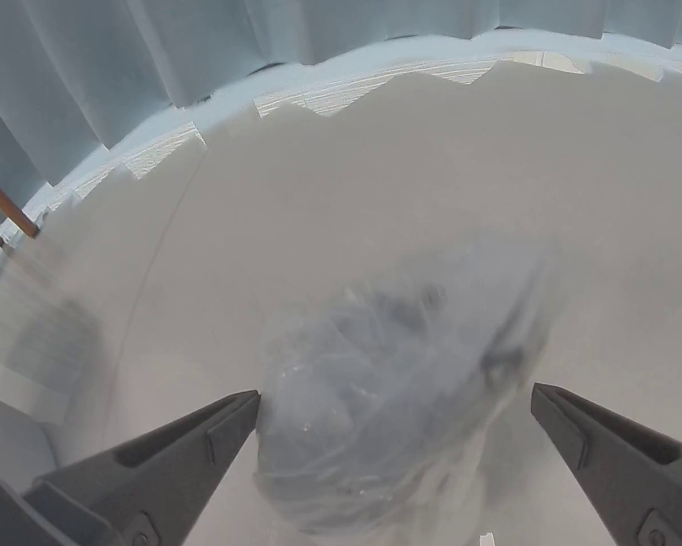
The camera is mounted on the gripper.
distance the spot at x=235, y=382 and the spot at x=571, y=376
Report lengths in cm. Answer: 16.5cm
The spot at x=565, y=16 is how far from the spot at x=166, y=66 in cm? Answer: 59.0cm
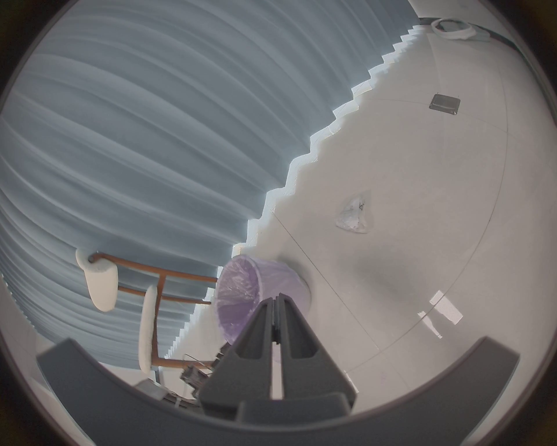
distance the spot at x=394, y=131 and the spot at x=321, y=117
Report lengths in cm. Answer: 36.2cm
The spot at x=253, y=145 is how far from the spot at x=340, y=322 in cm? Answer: 70.9cm
